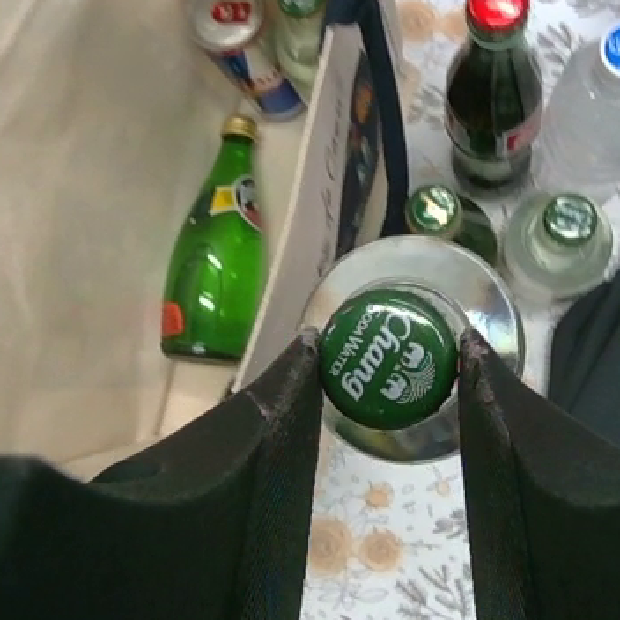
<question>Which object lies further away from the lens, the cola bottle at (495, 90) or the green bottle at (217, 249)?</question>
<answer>the green bottle</answer>
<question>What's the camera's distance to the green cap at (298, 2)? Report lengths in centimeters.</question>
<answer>roughly 38.9cm</answer>
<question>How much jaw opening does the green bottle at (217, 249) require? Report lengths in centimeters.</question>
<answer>roughly 6.2cm</answer>
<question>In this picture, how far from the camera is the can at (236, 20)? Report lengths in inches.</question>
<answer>roughly 17.0in</answer>
